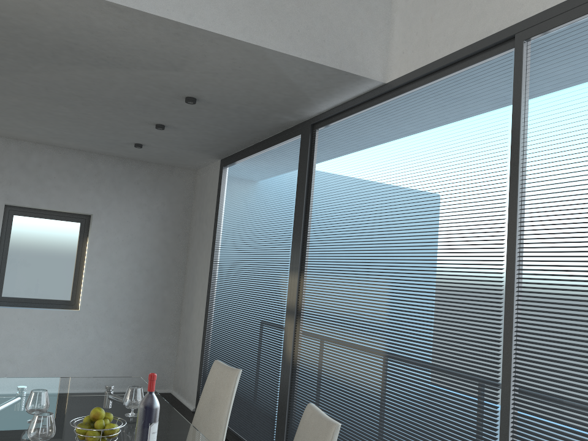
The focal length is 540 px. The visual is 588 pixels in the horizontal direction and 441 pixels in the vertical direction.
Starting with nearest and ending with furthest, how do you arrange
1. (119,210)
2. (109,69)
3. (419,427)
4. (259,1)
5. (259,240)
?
(419,427), (259,1), (109,69), (259,240), (119,210)

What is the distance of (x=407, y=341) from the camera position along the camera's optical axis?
2.93 metres

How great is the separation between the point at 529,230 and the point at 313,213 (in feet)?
6.20

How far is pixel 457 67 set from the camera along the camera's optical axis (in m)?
2.84

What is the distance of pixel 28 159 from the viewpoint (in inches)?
234

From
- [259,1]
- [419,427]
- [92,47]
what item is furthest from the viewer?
[92,47]

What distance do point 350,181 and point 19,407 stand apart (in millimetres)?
2287

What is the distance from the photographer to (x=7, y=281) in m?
5.97

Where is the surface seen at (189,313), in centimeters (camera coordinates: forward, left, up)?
(633, 122, -108)

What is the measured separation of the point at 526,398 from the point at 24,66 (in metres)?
3.53

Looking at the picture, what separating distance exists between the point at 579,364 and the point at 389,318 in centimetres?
119

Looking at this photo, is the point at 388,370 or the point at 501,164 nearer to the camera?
the point at 501,164

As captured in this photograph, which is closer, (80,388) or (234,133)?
(80,388)

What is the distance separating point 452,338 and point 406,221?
0.74 m

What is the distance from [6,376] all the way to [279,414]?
3.37m

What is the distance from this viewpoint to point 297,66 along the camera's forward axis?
3213mm

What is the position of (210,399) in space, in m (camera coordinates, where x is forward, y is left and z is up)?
(2.91, 0.45, -0.96)

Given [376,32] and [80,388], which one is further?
[376,32]

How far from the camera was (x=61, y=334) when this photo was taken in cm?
600

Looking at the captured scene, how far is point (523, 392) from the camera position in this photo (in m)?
2.22

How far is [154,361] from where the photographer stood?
21.1 feet

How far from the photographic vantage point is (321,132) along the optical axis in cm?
408

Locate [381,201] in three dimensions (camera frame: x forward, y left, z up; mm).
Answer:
(3291, -531, 115)
